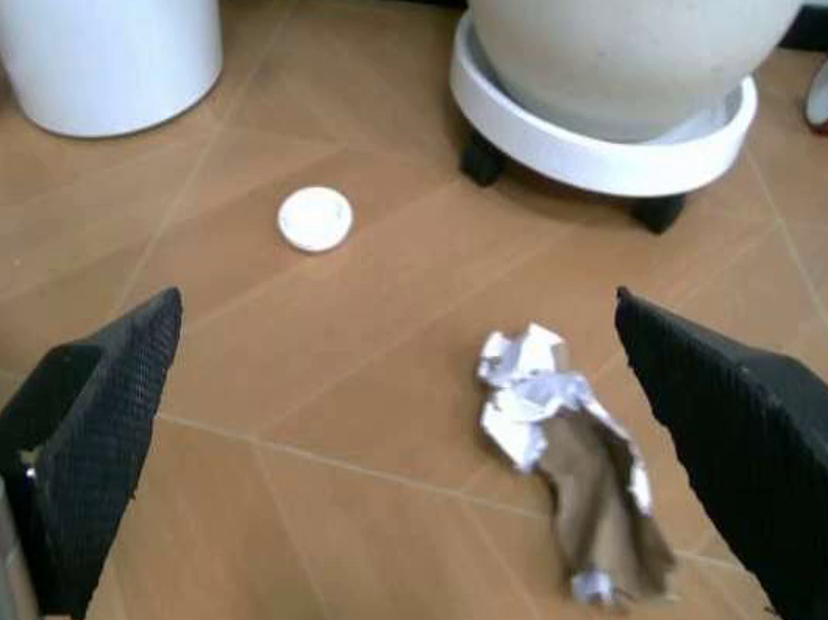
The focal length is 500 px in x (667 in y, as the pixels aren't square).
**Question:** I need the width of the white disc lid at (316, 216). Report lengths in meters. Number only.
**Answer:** 0.095

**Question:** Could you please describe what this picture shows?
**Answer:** Two dark gripper fingers reach over a brown tiled floor where a crumpled brown-and-white piece of litter and a round white disc lie near a large pot on a white wheeled stand and a white container.

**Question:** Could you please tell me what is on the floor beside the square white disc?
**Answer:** The white disc is actually round, not square, and a crumpled brown-and-white piece lies on the floor near it.

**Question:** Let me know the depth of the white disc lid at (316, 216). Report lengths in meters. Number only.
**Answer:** 0.665

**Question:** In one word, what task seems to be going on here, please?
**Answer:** Cleaning

